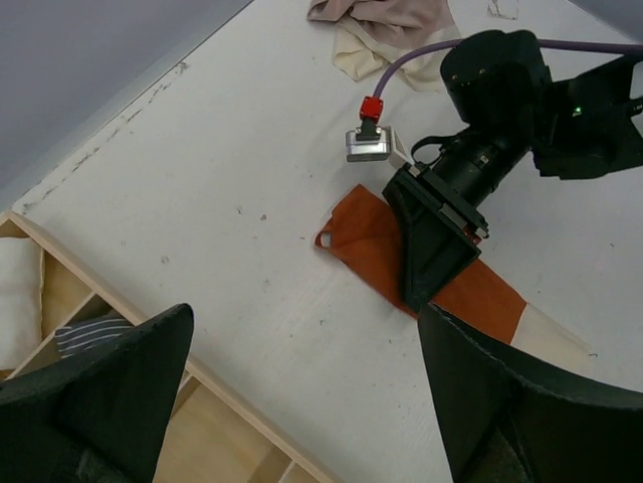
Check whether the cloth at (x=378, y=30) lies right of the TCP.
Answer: yes
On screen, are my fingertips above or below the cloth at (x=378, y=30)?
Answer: below
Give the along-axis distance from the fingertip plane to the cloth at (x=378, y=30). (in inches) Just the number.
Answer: 16.7
